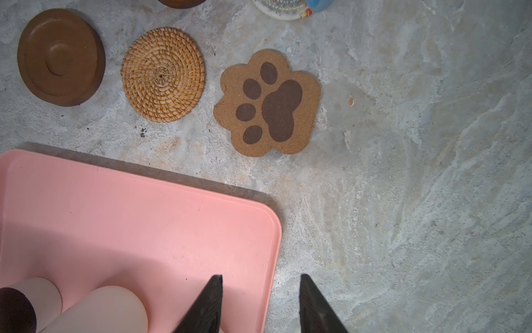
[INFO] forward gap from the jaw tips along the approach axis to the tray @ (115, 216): 14.1cm
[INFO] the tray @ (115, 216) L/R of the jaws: Left
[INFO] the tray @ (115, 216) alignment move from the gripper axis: Left by 18.4cm / down by 6.3cm
